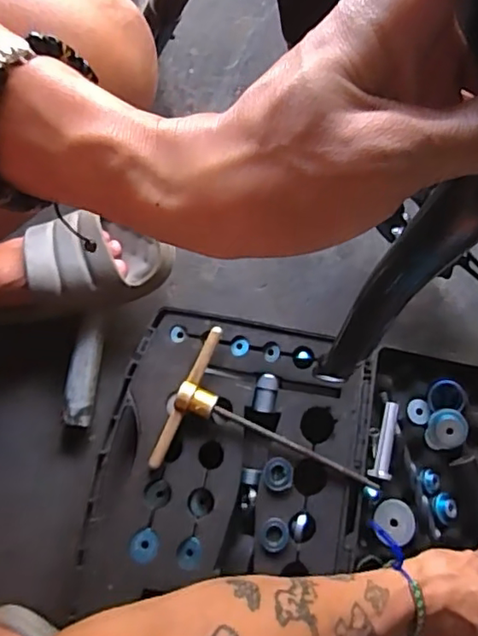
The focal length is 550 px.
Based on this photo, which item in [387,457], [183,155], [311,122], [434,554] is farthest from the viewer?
[387,457]

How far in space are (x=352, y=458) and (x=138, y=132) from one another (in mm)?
504

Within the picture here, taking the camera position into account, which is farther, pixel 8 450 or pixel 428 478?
pixel 8 450

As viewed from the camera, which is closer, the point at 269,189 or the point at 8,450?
the point at 269,189

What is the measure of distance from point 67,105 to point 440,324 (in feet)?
1.90

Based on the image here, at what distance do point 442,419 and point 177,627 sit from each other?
367mm

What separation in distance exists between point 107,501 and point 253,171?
537mm

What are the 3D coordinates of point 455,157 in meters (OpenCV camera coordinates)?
(0.063, -0.047, 0.147)

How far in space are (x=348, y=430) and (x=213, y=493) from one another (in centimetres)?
15.4

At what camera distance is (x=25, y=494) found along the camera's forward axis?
684 mm

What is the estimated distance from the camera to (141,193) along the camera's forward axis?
0.17m

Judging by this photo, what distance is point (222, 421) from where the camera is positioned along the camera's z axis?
0.63 m

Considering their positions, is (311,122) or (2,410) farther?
(2,410)

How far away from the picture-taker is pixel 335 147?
145mm

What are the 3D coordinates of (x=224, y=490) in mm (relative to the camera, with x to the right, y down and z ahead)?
(-10, 170, 622)

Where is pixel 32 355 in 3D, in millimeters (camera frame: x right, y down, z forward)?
(-236, 34, 697)

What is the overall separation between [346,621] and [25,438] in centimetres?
42.5

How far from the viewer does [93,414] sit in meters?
0.68

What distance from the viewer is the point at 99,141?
17.6 centimetres

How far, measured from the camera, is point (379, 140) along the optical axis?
140 mm

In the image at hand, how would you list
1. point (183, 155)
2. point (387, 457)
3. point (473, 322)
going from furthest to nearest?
1. point (473, 322)
2. point (387, 457)
3. point (183, 155)

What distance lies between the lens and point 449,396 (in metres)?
0.62

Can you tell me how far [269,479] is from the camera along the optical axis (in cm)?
61.5
